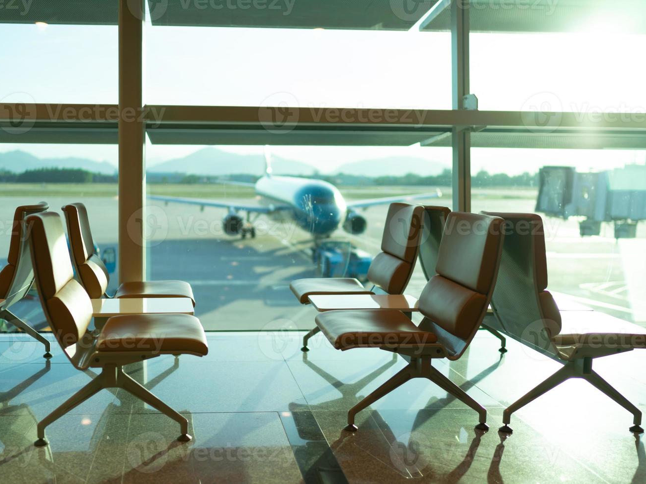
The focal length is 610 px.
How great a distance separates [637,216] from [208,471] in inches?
167

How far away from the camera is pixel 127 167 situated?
422 centimetres

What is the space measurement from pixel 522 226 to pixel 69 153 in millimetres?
3288

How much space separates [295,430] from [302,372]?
33.5 inches

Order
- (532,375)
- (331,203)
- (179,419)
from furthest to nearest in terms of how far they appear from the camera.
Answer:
(331,203) → (532,375) → (179,419)

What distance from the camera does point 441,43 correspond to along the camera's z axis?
15.5 feet

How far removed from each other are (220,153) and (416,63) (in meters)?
1.67

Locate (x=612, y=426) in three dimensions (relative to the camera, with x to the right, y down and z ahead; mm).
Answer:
(1311, 838, 2763)

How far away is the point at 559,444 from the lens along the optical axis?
100 inches

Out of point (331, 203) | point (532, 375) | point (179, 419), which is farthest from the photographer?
point (331, 203)

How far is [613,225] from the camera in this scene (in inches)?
197

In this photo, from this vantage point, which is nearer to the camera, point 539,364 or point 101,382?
point 101,382

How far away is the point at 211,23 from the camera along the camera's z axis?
450 cm

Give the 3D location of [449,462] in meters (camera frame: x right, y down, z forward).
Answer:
(0.49, 0.85, 2.36)

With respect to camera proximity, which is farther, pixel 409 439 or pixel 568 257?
pixel 568 257

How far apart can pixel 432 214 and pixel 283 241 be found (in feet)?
4.38

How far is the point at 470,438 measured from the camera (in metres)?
2.59

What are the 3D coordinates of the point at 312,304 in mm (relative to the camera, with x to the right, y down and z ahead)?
(-58, 346, 3351)

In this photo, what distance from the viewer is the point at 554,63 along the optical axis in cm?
476

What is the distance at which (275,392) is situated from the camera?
311 cm

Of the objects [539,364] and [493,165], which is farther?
[493,165]

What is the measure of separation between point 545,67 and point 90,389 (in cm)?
404

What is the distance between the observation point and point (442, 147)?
15.8ft
